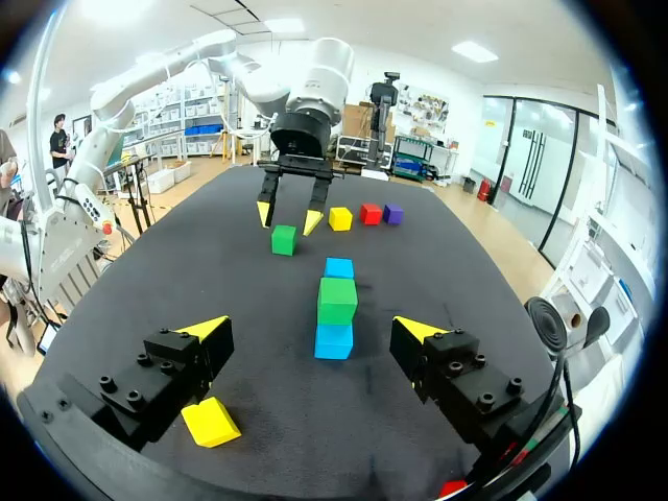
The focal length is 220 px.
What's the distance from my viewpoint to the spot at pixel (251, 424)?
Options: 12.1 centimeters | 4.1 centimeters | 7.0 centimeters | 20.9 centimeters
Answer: 12.1 centimeters
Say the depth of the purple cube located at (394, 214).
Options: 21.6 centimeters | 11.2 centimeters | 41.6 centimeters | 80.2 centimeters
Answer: 41.6 centimeters
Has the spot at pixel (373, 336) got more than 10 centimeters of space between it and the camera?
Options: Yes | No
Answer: Yes
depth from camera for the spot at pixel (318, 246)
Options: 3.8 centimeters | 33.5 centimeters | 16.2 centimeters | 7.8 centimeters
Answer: 33.5 centimeters
